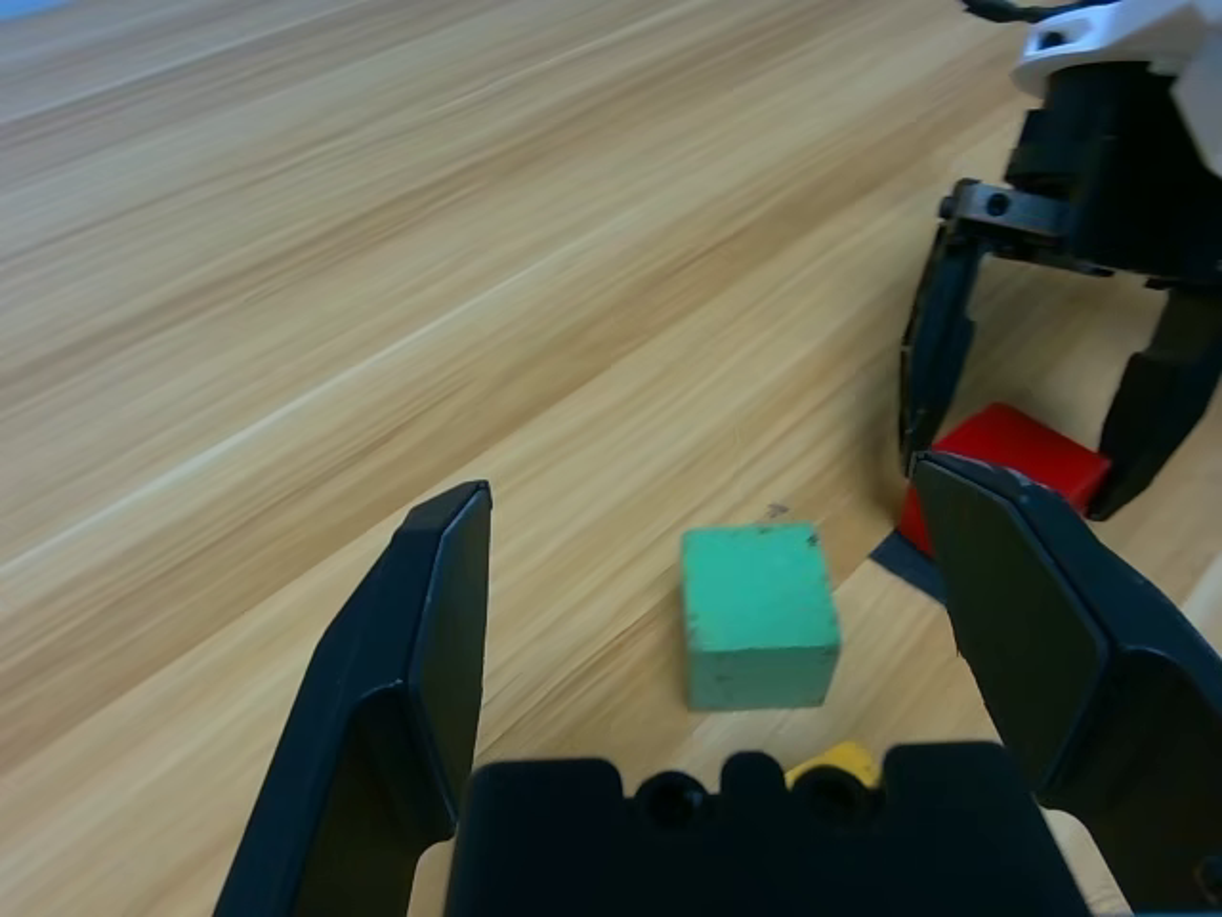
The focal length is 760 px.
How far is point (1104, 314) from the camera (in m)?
0.34
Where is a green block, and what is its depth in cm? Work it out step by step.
Location: (758, 614)
Edges: (755, 523), (765, 709)
Size in the image = √((765 - 755)² + (709 - 523)²) = 186 px
Real size ≈ 5.4 cm
Depth = focal length × real size / size in the image = 760 × 5.4 / 186 = 22.1 cm
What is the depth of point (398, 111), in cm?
47.3
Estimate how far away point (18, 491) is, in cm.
29.0
